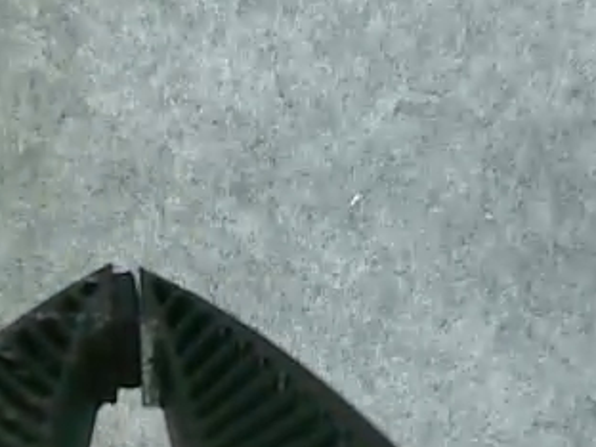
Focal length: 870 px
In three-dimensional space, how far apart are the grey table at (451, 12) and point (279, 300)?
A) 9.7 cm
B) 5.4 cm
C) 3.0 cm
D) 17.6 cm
A) 9.7 cm

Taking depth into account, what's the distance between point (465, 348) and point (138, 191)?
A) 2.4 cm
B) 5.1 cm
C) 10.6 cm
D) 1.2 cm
C) 10.6 cm

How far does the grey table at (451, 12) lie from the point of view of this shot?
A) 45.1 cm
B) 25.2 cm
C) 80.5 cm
B) 25.2 cm

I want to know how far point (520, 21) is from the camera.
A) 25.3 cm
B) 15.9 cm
A) 25.3 cm

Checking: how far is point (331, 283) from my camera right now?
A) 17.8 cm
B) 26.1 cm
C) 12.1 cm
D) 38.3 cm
B) 26.1 cm

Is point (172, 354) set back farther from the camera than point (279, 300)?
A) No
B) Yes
A) No

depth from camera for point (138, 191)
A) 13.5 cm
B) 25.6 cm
B) 25.6 cm

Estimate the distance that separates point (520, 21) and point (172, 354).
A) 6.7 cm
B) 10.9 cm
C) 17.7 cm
C) 17.7 cm

